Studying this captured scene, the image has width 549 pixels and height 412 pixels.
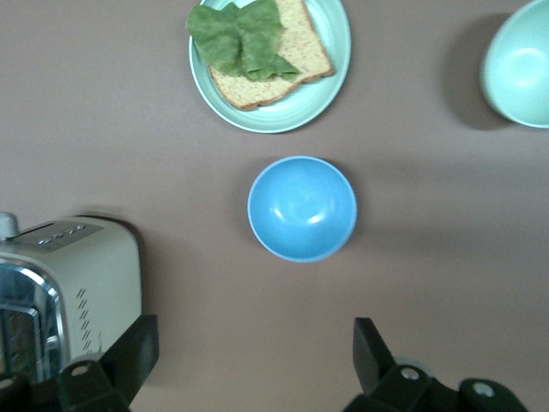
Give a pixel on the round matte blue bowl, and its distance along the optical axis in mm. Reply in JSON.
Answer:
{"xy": [302, 209], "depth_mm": 458}

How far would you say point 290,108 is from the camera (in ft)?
1.437

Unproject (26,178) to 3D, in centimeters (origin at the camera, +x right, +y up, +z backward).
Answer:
(-38.4, 4.8, -50.4)

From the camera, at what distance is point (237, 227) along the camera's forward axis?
488mm

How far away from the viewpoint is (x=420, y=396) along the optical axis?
9.5 cm

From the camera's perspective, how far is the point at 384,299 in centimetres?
48.3

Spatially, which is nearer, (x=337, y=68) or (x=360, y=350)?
(x=360, y=350)

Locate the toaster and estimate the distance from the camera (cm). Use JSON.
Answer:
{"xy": [59, 293], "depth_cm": 34.0}

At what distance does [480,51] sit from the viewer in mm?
403

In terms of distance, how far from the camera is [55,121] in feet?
1.576

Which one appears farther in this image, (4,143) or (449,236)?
(4,143)

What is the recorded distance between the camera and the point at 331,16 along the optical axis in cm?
40.0

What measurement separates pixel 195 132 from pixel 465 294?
445 mm

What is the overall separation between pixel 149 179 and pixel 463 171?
0.435 m

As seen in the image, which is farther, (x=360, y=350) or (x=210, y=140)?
(x=210, y=140)

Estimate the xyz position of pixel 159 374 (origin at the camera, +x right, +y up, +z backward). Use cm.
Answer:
(-19.9, -27.7, -55.5)

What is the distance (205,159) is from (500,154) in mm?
393

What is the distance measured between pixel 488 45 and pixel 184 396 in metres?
0.681

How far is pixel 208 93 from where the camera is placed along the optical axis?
1.418ft
